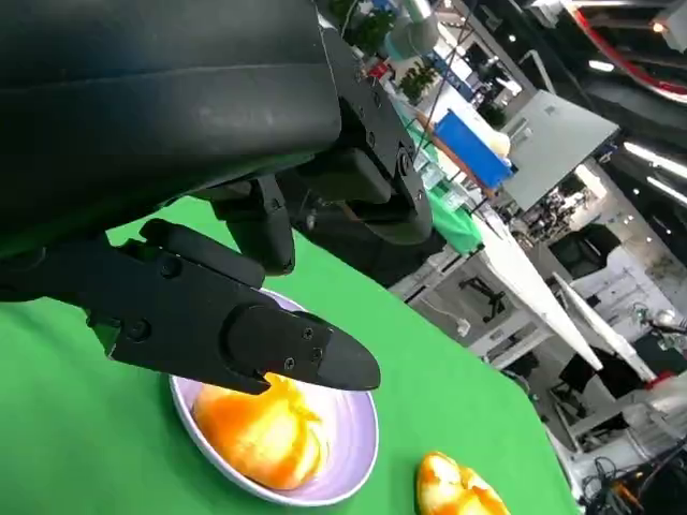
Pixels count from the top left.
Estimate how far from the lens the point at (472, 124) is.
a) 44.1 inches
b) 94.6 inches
a) 44.1 inches
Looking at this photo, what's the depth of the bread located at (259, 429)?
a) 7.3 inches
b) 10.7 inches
b) 10.7 inches
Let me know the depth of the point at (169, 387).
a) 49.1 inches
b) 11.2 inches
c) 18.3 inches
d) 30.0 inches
b) 11.2 inches
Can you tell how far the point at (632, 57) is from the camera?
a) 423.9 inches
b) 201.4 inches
b) 201.4 inches
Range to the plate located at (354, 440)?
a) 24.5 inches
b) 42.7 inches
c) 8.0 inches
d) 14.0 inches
d) 14.0 inches
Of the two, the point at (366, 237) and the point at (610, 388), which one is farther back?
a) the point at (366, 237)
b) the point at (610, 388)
b) the point at (610, 388)
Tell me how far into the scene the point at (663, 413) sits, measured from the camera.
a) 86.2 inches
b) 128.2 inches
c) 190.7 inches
a) 86.2 inches
